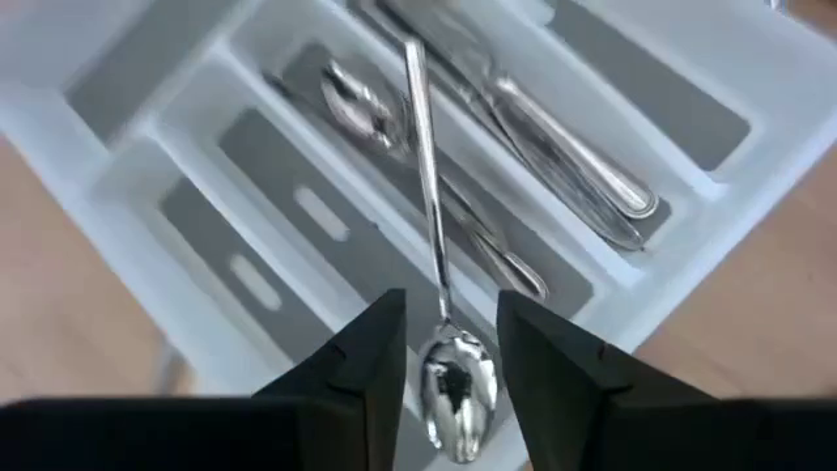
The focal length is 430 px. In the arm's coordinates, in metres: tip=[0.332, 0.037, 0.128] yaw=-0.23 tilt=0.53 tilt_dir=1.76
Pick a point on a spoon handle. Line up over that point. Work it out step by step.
Spoon handle: pixel (442, 279)
Where the gripper would land: (490, 296)
Offset right in the picture ≈ -0.026 m
Offset up in the picture ≈ 0.009 m
Picture right, in the arm's axes = (cos(yaw), sin(yaw)) = (cos(-0.23), sin(-0.23)) = (0.974, -0.228)
Picture up, in the arm's axes = (-sin(yaw), cos(yaw)) = (0.228, 0.974)
Move = offset right × picture right + offset up × picture up = -0.026 × (0.974, -0.228) + 0.009 × (0.228, 0.974) = (-0.023, 0.015) m
New position = tip + move = (0.332, 0.037) + (-0.023, 0.015) = (0.309, 0.052) m
Length of the move = √((-0.023)² + 0.015²) = 0.027 m
Lined up to begin with (within 0.02 m)? 0.027 ≥ 0.02, so no
